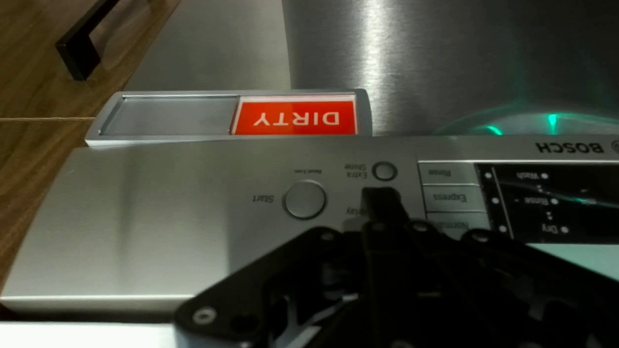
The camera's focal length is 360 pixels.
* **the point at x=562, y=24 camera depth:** 12.9 inches
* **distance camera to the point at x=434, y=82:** 10.6 inches
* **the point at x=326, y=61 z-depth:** 11.5 inches
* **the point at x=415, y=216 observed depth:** 6.9 inches
